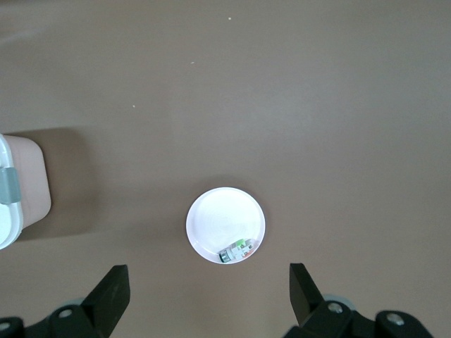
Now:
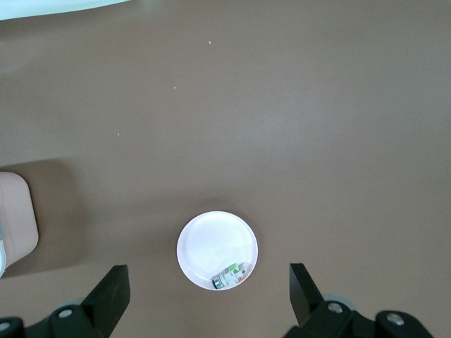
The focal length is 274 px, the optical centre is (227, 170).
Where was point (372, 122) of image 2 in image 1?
[385, 109]
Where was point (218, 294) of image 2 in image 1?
[224, 268]
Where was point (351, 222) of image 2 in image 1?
[357, 205]
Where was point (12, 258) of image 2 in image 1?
[27, 220]
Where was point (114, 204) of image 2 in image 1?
[126, 175]
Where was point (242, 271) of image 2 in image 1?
[249, 246]
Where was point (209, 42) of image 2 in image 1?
[229, 18]
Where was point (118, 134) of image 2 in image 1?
[134, 106]
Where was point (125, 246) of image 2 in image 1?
[136, 216]
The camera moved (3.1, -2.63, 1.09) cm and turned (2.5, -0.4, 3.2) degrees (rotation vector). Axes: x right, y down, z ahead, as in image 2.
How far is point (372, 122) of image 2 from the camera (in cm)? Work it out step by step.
Match in image 1: (385, 109)
Lens distortion: small
Without the rotation = (385, 109) rotated by (-2.5, 0.4, -3.2) degrees = (383, 113)
Disparity in x = 383 − 372 = 11 px
Pixels from centre = 383 − 227 = 156 px
Depth = (focal length × move right − pixels from centre × move ahead) ÷ disparity = (274 × 3.1 − 156 × 1.09) ÷ 11 = (849.4 − 170.04) ÷ 11 = 679.36 ÷ 11 = 61.8 cm
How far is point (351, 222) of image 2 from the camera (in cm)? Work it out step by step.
Match in image 1: (357, 205)
Lens distortion: small
Without the rotation = (357, 205) rotated by (-2.5, 0.4, -3.2) degrees = (362, 210)
Disparity in y = 210 − 222 = -12 px
Pixels from centre = 210 − 170 = 40 px
Depth = (focal length × move down − pixels from centre × move ahead) ÷ disparity = (274 × (-2.63) − 40 × 1.09) ÷ (-12) = (-720.62 − 43.6) ÷ (-12) = -764.22 ÷ (-12) = 63.7 cm
